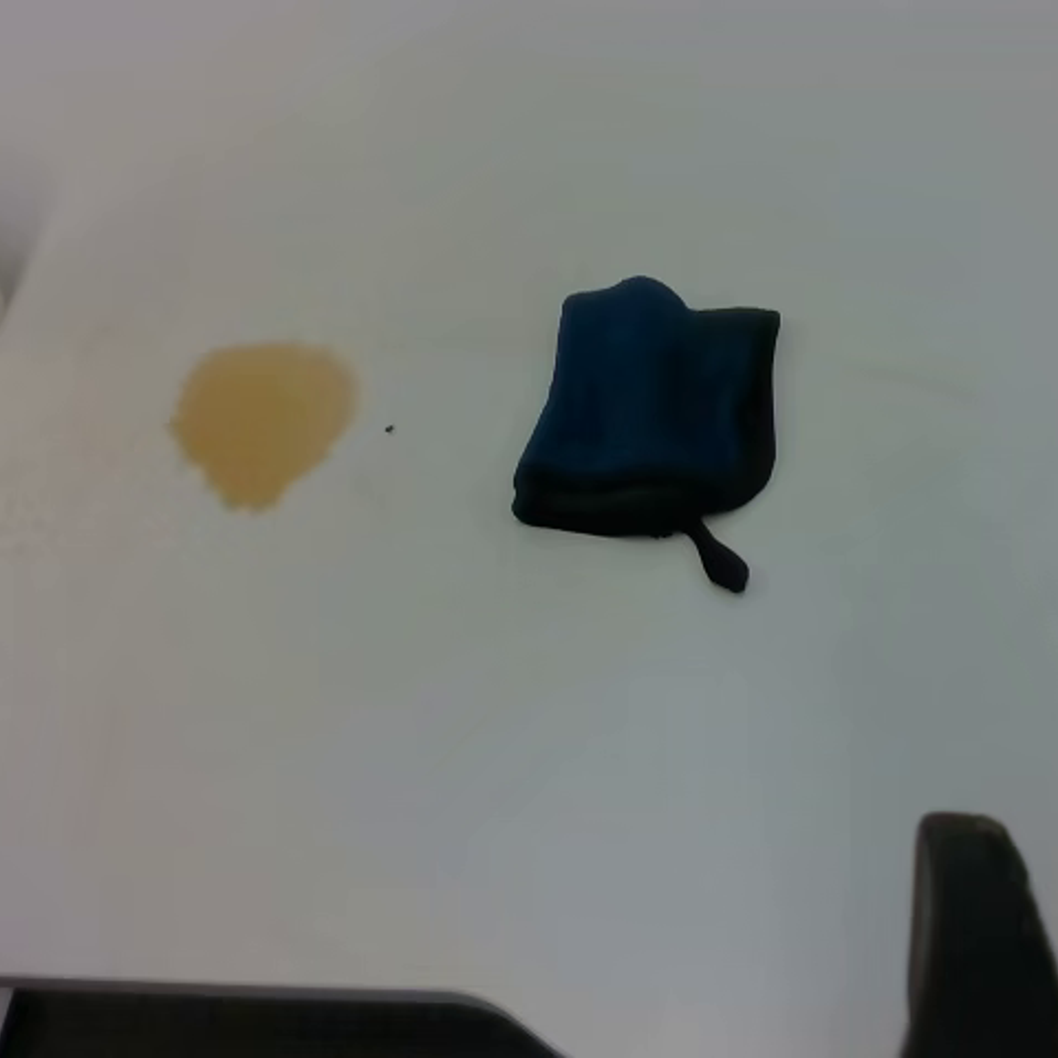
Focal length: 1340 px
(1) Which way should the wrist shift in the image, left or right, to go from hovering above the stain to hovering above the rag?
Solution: Right
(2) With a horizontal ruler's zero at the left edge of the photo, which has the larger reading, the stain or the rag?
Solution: The rag
